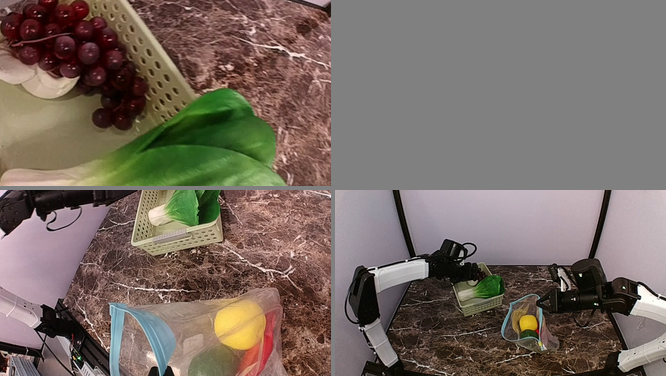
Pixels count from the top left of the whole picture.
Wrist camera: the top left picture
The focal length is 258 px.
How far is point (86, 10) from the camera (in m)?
0.23
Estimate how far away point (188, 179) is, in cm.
16.4
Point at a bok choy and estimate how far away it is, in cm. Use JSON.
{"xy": [161, 177], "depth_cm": 16.6}
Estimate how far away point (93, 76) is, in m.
0.23
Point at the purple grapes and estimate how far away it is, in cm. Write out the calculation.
Position in the image: (82, 53)
Opposite edges: (79, 58), (99, 48)
Size in pixels = √((99 - 79)² + (58 - 48)²) = 22 px
Actual size ≈ 1.9 cm
Distance from the camera = focal length · actual size / size in pixels = 258 · 1.9 / 22 = 22.3 cm
